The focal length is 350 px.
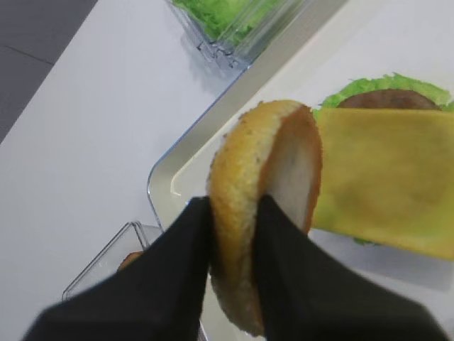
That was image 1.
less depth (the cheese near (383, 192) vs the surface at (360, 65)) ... The cheese near (383, 192).
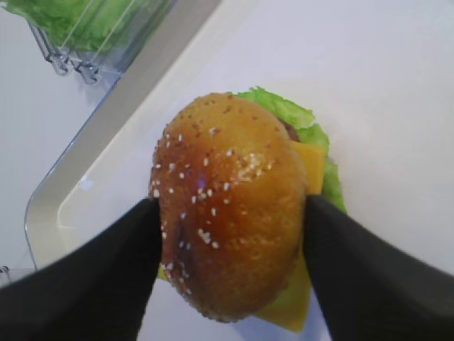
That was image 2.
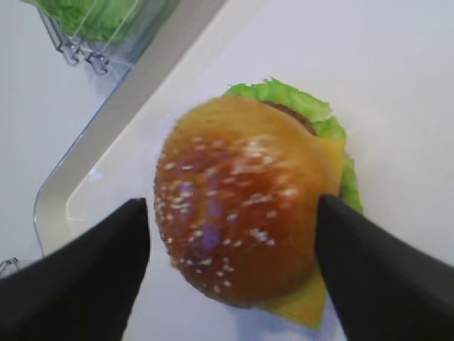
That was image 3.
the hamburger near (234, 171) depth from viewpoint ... 130 mm.
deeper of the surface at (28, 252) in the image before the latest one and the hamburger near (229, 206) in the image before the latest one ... The surface at (28, 252) in the image before the latest one.
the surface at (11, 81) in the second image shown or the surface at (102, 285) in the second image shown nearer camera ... The surface at (102, 285) in the second image shown.
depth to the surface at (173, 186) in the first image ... 383 mm.
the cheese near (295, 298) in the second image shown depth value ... 147 mm.
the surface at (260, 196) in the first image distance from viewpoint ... 111 mm.
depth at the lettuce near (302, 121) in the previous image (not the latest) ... 173 mm.
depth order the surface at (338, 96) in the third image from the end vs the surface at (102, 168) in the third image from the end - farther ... The surface at (102, 168) in the third image from the end.
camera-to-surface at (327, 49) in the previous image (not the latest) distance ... 202 mm.
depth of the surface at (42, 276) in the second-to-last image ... 71 mm.
